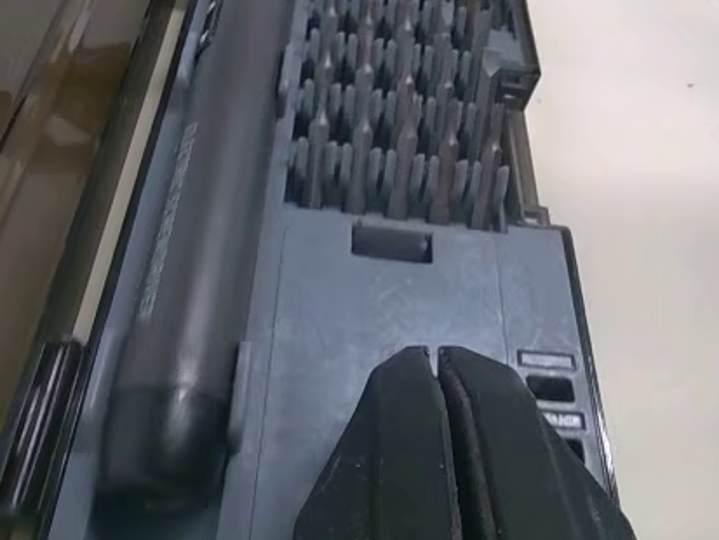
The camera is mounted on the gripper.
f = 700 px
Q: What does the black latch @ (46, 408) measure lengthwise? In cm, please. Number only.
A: 2.7
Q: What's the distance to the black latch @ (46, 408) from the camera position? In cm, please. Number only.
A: 10.3
